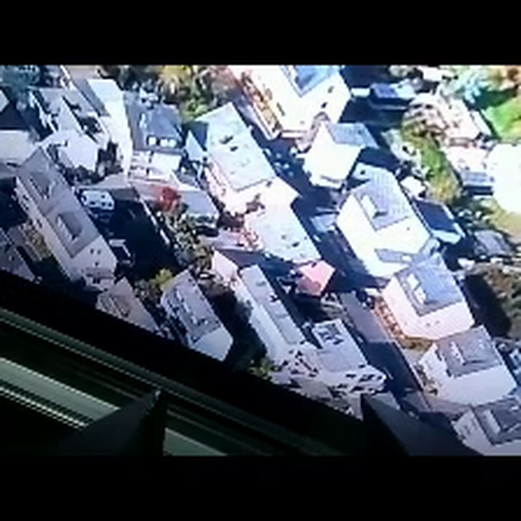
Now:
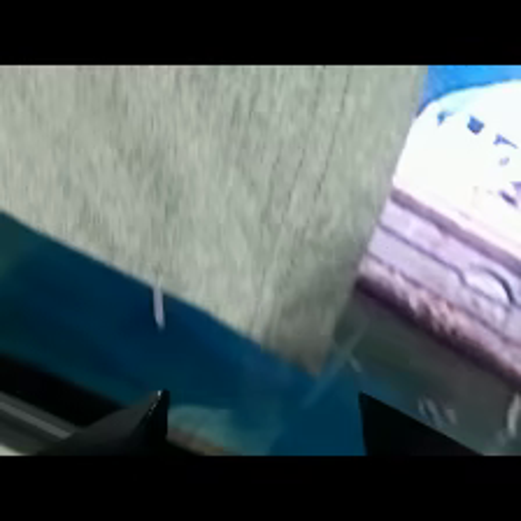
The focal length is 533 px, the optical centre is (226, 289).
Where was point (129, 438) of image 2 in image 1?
on the gripper
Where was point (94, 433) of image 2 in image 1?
on the gripper
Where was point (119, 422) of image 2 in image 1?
on the gripper
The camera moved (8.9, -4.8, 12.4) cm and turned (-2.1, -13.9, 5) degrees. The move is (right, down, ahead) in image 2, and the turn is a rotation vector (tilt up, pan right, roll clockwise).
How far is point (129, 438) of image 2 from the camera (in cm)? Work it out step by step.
In image 1: it moves with the camera, so can't triangulate
Depth ≈ 15.4 cm
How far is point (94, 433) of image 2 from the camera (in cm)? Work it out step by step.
In image 1: it moves with the camera, so can't triangulate
Depth ≈ 14.9 cm
